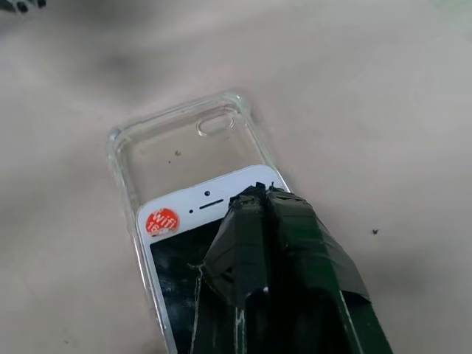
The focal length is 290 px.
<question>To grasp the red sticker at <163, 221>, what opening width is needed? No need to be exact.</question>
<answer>1cm</answer>
